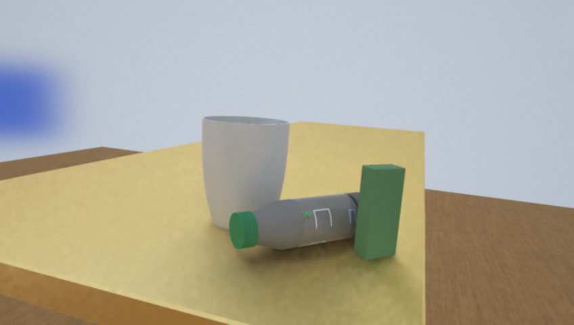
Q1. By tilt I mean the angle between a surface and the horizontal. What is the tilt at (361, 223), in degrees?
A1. Approximately 90°

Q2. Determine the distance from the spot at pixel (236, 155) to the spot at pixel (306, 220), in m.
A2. Approximately 0.087 m

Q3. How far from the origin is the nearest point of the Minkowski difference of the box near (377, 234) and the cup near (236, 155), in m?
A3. Approximately 0.083 m

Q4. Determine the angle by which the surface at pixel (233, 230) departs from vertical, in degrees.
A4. Approximately 0°

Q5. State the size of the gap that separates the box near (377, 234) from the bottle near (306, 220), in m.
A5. Approximately 0.012 m

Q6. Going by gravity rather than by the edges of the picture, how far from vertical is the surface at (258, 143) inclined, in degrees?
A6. Approximately 1°

